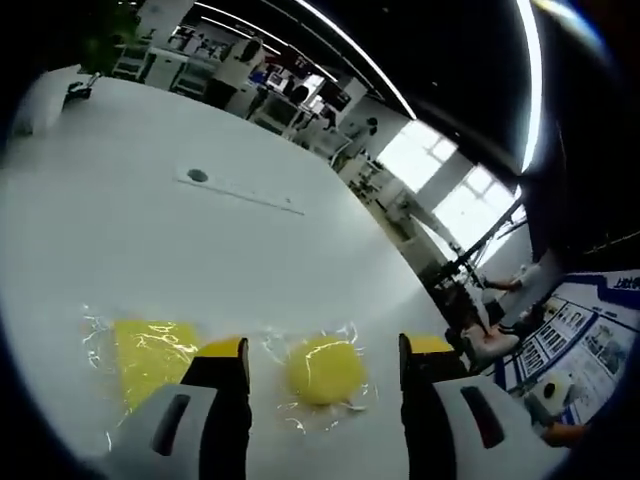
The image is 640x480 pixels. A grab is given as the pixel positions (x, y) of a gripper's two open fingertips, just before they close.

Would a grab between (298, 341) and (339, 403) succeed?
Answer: Yes

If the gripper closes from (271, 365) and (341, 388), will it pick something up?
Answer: No

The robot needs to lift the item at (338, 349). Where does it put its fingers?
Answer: [[302, 339], [336, 406]]

